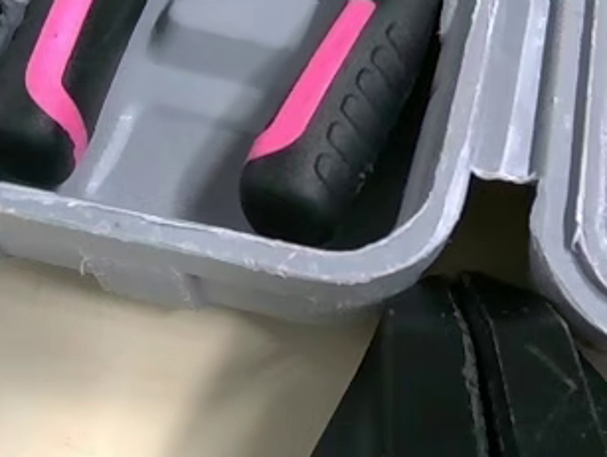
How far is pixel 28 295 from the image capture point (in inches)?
3.84

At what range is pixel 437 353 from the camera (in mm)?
72

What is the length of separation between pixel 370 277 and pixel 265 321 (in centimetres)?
2.1

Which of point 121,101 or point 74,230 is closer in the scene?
point 74,230

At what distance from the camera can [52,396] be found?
92mm

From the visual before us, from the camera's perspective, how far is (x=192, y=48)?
11.0 cm

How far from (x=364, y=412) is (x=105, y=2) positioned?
0.063 metres

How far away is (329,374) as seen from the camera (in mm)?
92

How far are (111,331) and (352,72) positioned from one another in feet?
0.137

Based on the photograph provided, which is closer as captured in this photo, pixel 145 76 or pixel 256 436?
pixel 256 436

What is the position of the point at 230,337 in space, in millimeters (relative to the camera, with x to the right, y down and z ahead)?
(-8, 13, 94)

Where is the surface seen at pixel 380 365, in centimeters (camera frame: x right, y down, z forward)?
(0.7, 1.3, 7.3)

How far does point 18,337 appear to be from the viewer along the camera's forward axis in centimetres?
9.5

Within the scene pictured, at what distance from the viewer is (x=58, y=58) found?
0.094m

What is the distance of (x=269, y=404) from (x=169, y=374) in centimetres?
1.2

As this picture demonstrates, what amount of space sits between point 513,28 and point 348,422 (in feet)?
0.178

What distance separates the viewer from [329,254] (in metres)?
0.080

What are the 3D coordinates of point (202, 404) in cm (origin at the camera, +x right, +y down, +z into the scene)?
(-1.1, 2.0, 9.1)

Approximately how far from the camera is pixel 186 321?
95 millimetres
